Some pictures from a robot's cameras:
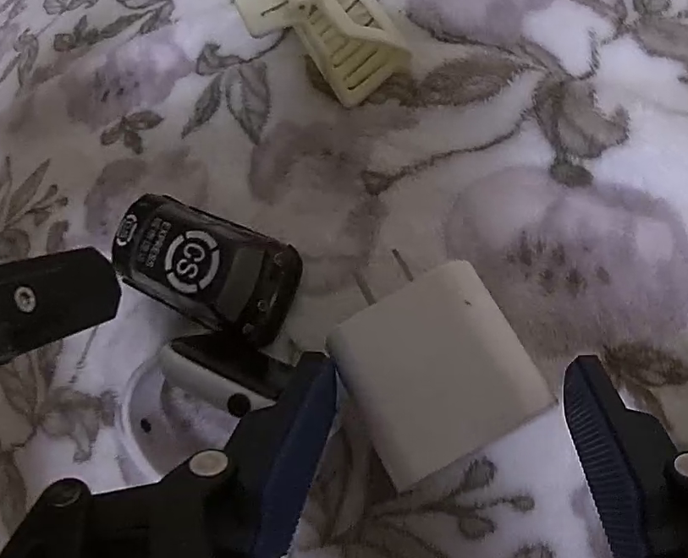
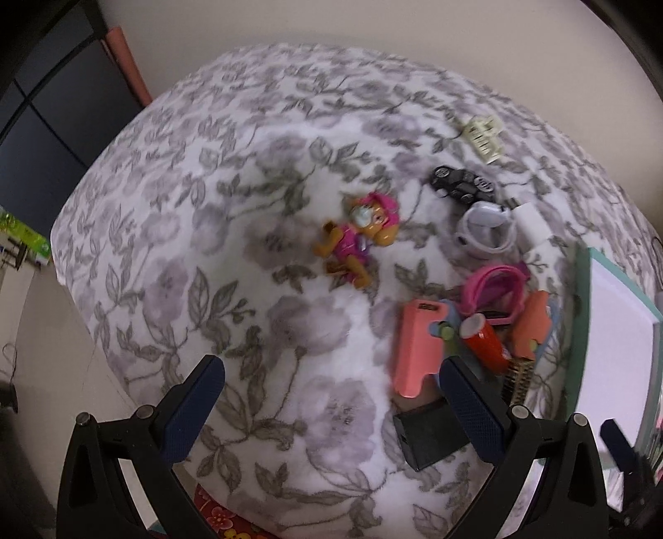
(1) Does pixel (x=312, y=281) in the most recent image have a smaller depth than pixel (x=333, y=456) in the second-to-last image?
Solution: No
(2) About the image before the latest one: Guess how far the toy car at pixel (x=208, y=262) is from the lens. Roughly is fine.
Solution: 14cm
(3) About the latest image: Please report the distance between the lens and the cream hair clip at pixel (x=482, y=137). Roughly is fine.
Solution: 22cm
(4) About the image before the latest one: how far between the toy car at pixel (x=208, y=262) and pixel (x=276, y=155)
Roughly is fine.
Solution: 6cm
